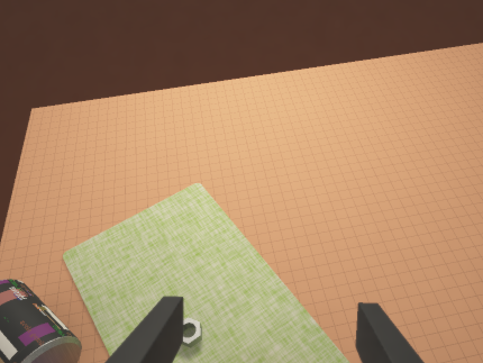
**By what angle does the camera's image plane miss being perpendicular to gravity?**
42 degrees

